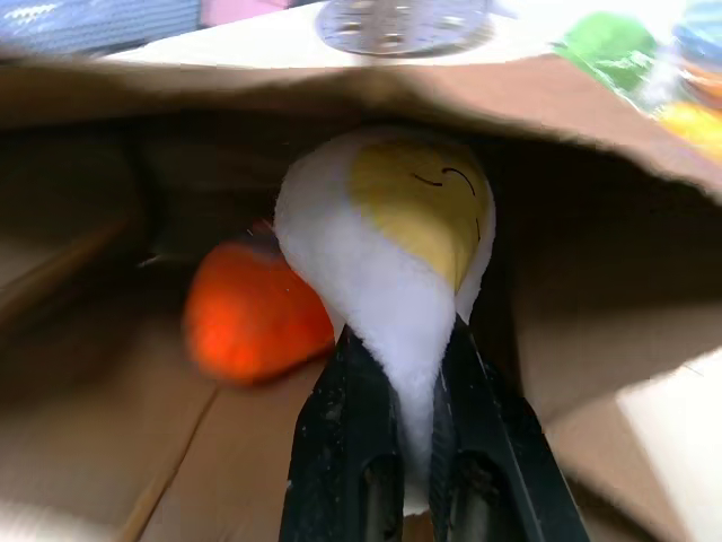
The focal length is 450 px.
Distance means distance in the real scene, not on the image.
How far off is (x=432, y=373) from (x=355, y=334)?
0.013 metres

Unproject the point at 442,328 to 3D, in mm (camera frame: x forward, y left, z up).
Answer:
(70, -14, -9)

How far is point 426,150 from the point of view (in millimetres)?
105

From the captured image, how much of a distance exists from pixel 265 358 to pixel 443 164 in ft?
0.320

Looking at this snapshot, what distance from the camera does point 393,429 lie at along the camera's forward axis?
0.200 ft

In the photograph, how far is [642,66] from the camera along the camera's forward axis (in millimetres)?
328

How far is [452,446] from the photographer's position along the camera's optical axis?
6.0 cm

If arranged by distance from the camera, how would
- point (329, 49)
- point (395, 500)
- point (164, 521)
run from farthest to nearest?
point (329, 49), point (164, 521), point (395, 500)

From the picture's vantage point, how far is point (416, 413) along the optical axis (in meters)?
0.066

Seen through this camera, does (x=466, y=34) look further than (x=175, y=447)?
Yes

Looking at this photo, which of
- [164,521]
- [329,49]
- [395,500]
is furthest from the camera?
[329,49]

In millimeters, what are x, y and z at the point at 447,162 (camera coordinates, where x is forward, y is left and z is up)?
(104, -21, 26)

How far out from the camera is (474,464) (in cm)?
6.0

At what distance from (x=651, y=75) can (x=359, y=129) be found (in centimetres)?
32.4

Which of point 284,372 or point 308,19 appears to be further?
point 308,19

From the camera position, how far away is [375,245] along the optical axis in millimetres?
77

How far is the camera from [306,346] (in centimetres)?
16.7

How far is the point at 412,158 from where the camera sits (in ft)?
0.331

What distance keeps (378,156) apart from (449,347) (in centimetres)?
4.8

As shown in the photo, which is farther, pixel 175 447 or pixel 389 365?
pixel 175 447

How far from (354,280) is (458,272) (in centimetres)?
2.0

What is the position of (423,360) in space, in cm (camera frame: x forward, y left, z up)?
(6.7, -1.0, -1.3)

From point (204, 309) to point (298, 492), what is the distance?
0.118 metres
